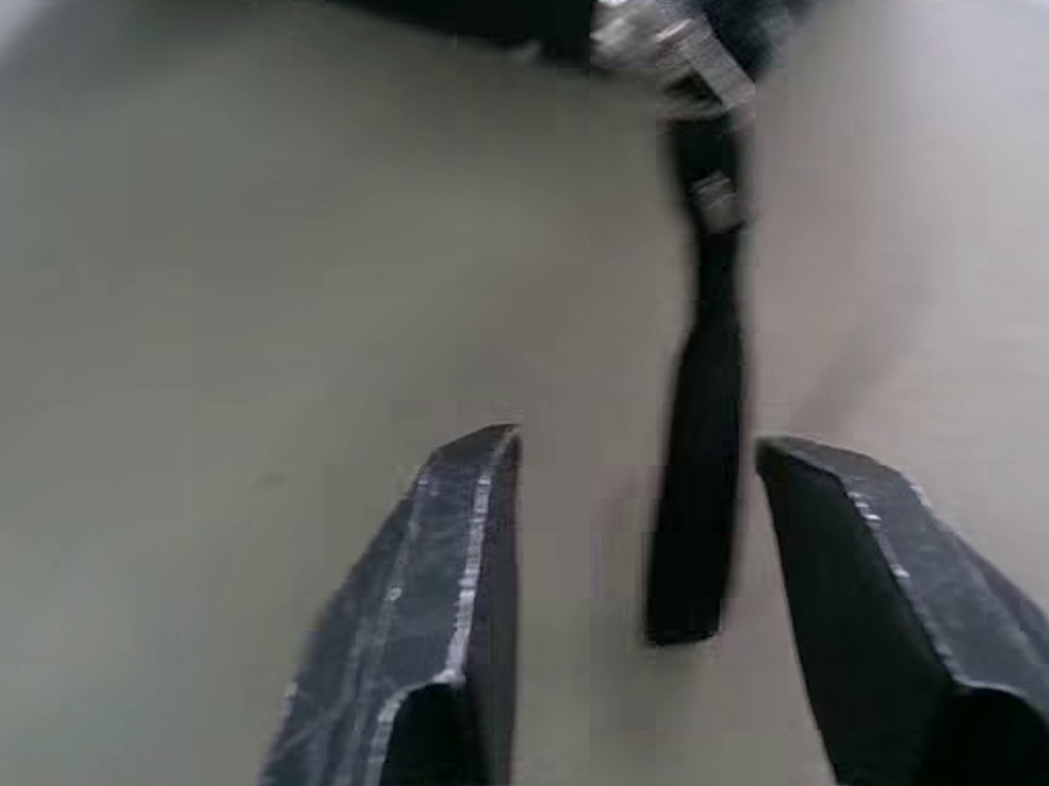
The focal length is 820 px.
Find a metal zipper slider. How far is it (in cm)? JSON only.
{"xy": [656, 36], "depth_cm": 9.2}
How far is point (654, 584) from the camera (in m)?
0.104
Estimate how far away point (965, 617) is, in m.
0.063
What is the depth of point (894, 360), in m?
0.122
